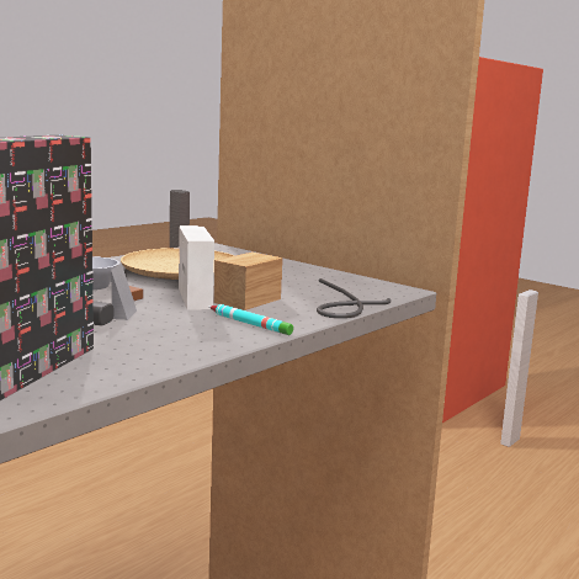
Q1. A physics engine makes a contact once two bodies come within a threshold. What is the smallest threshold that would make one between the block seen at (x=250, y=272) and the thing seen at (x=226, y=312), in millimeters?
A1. 33

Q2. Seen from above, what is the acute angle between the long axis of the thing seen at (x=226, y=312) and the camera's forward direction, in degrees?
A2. 51

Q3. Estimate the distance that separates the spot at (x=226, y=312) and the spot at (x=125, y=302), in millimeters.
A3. 126

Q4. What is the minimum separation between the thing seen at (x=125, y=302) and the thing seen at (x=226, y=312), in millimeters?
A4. 91

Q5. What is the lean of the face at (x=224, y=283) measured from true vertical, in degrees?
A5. 0

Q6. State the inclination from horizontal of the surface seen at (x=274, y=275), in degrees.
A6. 90

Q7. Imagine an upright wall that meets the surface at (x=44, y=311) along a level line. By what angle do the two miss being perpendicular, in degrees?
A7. 90

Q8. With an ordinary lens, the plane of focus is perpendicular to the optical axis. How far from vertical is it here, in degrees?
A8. 14

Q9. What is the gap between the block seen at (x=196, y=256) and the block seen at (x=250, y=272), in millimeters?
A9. 5

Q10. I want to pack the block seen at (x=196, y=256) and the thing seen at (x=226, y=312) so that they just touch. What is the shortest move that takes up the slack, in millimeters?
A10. 12

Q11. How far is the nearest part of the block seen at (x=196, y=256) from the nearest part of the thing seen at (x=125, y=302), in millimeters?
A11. 64

